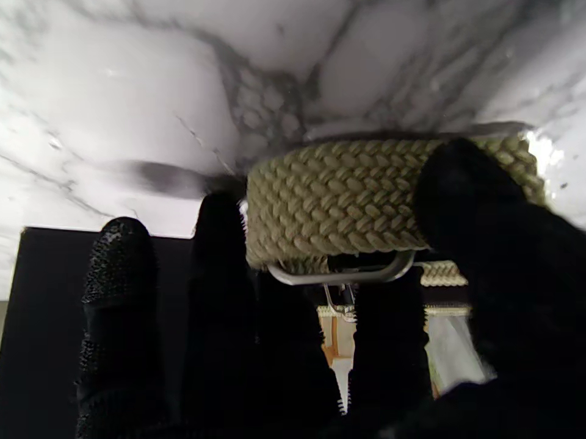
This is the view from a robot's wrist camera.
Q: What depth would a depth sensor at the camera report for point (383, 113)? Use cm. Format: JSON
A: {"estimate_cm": 9.0}
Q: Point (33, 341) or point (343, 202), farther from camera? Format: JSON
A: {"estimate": "point (33, 341)"}
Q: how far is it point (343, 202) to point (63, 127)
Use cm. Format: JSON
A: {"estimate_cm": 7.8}
